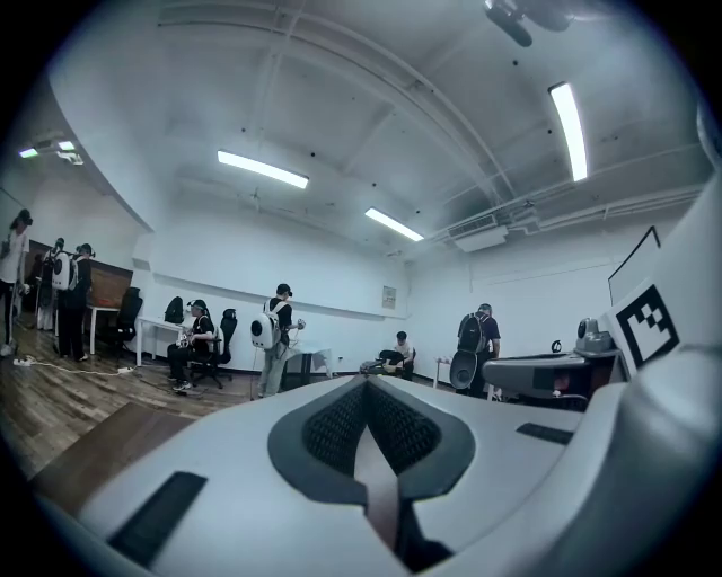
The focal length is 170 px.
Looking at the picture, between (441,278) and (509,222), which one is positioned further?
(441,278)

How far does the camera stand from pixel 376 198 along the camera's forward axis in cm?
322.3

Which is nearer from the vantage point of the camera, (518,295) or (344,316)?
(518,295)

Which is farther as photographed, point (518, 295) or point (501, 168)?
point (518, 295)

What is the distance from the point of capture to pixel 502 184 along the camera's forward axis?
2.24 meters

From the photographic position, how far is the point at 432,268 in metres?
4.61

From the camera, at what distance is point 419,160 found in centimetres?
225.1

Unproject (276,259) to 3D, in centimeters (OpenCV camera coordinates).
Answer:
(-187.9, -64.5, 342.3)

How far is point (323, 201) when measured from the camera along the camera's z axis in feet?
11.02

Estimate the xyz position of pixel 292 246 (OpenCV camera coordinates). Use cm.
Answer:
(-160.6, -98.0, 362.1)

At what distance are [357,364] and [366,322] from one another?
1.09m

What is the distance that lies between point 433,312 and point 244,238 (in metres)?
4.82

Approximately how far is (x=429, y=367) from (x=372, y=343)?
159.2 cm

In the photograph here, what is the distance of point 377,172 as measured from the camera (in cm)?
260.8

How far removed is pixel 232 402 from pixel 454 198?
4.99 metres

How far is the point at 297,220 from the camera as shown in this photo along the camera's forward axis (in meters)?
3.70

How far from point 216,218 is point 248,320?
2306mm

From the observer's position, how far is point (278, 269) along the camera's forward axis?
11.204 feet

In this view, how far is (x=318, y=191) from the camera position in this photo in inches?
121.35

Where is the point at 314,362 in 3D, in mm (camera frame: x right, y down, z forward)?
(-1030, 1511, 3298)

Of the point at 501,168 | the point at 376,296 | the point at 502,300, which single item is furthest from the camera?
the point at 376,296

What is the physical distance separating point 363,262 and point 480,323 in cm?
319.5

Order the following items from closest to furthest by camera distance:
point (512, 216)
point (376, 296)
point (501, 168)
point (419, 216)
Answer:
point (501, 168), point (512, 216), point (419, 216), point (376, 296)
